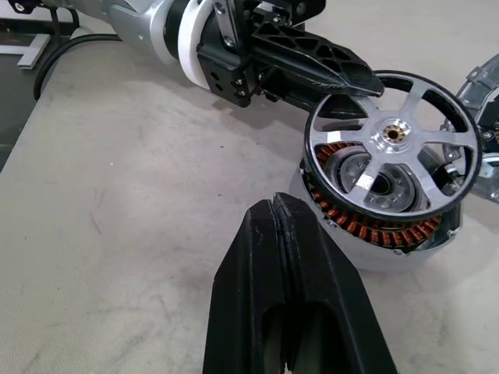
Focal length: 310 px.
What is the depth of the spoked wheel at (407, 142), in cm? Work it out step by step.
Physical size ≈ 8.1 cm
Opposite edges: (323, 185), (468, 113)
Size in pixels = √((468 − 323)² + (185 − 113)²) = 162 px
Distance from the camera = focal length × physical size / size in pixels = 310 × 8.1 / 162 = 15.5 cm
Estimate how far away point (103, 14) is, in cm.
21.2
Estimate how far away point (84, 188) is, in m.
0.186
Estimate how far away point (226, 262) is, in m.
0.073
